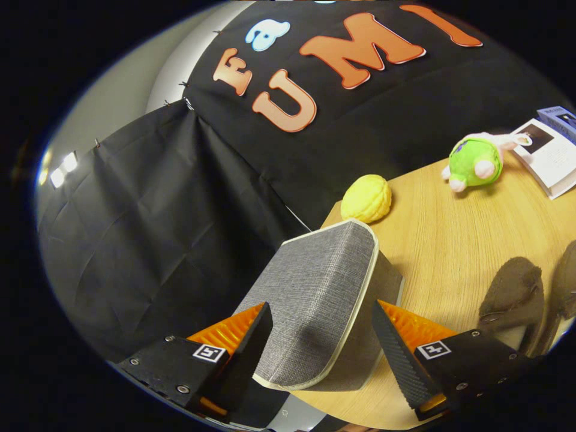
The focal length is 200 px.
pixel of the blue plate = not in frame
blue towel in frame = false
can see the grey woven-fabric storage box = true
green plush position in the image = (475, 162)
